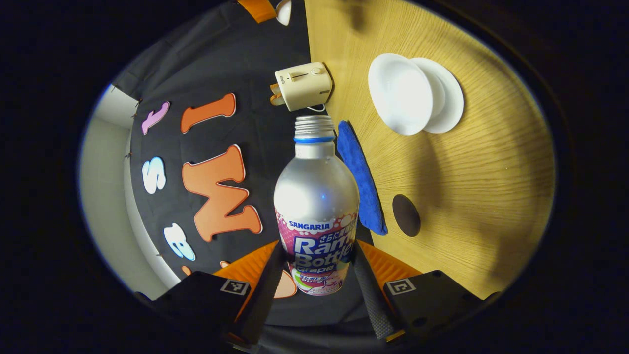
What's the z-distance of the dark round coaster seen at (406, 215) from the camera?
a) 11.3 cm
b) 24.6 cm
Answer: b)
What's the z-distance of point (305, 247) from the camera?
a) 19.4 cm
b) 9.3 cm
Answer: b)
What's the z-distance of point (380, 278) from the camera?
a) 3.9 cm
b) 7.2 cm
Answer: b)
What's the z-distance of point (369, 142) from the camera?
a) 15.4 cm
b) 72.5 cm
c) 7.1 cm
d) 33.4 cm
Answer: d)
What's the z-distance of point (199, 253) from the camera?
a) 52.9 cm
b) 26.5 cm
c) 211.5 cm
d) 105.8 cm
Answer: a)
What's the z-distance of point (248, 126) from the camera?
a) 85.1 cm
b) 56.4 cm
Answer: b)
